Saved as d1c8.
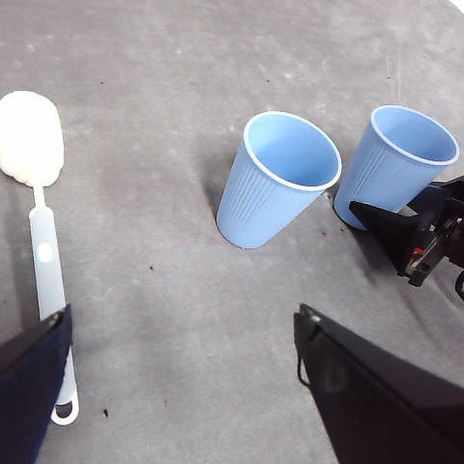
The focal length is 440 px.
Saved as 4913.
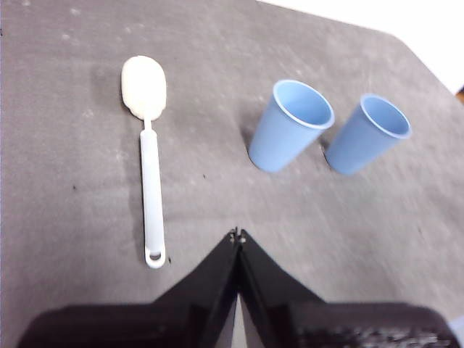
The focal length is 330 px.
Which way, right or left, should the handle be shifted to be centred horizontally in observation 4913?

right

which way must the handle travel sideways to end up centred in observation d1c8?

right

